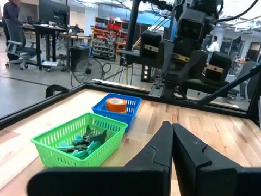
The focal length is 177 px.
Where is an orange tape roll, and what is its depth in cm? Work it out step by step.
Location: (116, 104)
Edges: (106, 105), (126, 105)
Apparent span = 126 - 106 = 20 px
Actual span ≈ 5.9 cm
Distance = focal length * actual span / apparent span = 177 * 5.9 / 20 = 52.2 cm
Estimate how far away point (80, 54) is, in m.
3.333
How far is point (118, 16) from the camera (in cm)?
405.9
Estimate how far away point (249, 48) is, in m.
3.848
